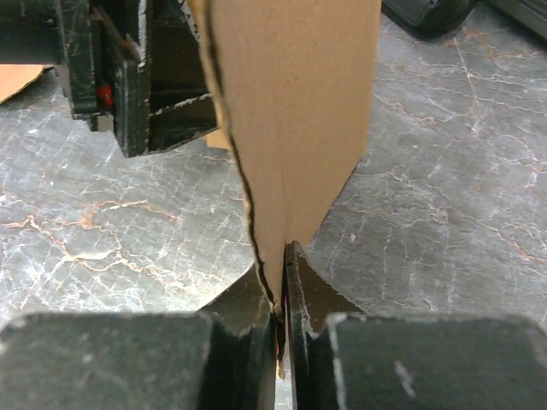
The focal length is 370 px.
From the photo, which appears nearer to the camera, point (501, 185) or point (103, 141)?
point (501, 185)

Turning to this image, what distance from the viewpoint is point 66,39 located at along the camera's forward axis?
5.75 inches

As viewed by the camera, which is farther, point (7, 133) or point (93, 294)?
point (7, 133)

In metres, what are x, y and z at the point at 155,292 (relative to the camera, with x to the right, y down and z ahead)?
(-0.072, 0.054, 0.228)

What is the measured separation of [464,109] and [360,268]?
0.128m

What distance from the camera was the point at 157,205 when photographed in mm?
253

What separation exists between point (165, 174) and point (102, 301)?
0.300 ft

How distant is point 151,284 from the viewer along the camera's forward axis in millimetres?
231

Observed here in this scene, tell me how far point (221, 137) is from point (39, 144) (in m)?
0.154

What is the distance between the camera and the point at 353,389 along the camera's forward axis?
1.16 inches

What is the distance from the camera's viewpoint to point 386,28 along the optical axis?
0.912 feet

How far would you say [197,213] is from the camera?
0.245m

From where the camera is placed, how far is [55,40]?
0.155 meters

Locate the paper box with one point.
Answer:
(302,102)

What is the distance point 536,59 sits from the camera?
244 mm

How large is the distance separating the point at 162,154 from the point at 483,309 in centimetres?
22.6

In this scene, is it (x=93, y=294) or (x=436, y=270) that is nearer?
(x=436, y=270)

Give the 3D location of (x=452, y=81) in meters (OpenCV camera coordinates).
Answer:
(0.123, -0.085, 0.249)
